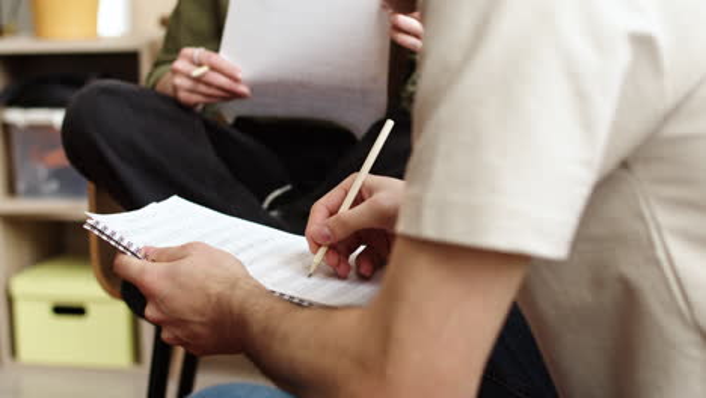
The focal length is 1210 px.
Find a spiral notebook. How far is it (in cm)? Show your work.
Location: (239, 241)
Endpoints: (88, 214), (374, 293)
Span in the image = sqrt((374 - 88)**2 + (293 - 214)**2) = 297 px
Physical span ~ 26.0 cm
Depth = focal length * physical span / span in the image = 1210 * 26.0 / 297 = 105.9 cm
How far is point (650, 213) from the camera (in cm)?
82.8
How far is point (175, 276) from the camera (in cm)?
98.6
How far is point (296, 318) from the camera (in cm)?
90.2
